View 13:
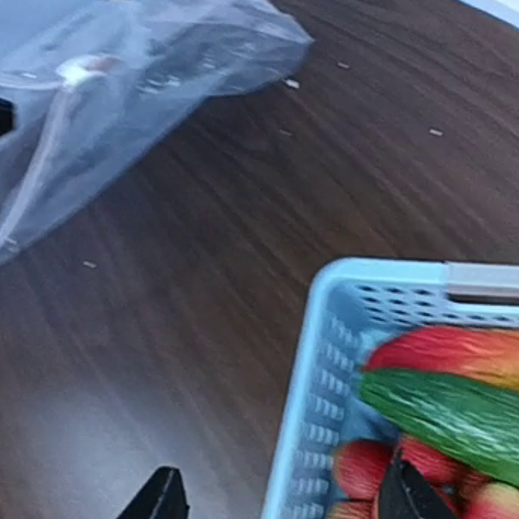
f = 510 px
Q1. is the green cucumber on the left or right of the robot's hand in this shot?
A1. right

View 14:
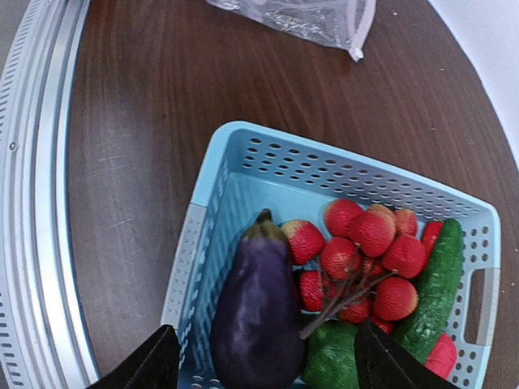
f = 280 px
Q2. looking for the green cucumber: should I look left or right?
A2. right

